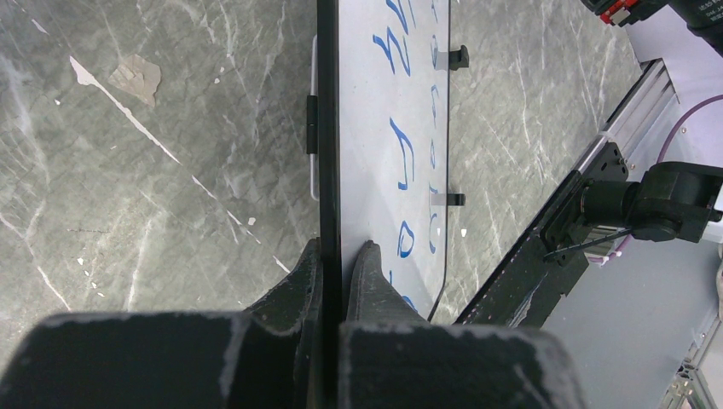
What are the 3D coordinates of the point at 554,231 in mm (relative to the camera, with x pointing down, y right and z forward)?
(33, 262, 494)

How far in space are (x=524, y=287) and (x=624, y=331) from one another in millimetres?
270

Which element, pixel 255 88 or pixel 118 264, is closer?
pixel 118 264

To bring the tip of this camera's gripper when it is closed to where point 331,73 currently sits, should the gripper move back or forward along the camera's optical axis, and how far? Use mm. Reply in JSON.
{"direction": "back", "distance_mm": 35}

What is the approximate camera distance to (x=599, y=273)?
21.99 inches

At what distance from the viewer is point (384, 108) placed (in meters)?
0.162

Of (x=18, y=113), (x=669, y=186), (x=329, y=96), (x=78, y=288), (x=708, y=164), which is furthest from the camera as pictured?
(x=708, y=164)

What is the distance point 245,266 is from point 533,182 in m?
0.373

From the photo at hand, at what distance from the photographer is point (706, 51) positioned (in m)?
0.553

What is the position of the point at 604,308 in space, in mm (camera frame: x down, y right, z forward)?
(159, 382, 571)

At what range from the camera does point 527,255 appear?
1.582 ft

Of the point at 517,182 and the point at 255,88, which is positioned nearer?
the point at 255,88

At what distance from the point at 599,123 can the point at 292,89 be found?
18.21 inches

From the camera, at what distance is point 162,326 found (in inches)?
1.39

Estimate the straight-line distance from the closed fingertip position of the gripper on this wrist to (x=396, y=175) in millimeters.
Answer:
53

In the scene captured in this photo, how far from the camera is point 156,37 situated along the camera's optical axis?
282 millimetres

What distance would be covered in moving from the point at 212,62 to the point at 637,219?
0.493 m

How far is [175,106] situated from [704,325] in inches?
39.43

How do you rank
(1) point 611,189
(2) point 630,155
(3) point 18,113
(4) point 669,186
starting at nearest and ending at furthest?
1. (3) point 18,113
2. (4) point 669,186
3. (1) point 611,189
4. (2) point 630,155

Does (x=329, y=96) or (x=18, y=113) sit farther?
(x=18, y=113)

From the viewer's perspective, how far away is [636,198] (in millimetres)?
446

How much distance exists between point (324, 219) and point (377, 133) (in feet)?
0.170

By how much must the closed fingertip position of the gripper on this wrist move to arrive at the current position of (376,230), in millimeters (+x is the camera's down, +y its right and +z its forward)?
(-7, 13, 6)

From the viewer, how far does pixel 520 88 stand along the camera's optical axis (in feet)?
1.511

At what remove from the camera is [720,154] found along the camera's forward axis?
2.117 ft

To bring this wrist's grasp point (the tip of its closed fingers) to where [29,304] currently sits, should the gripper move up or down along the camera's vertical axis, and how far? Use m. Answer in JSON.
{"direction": "down", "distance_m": 0.052}

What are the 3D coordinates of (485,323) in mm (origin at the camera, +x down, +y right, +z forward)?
(145, 156, 457)
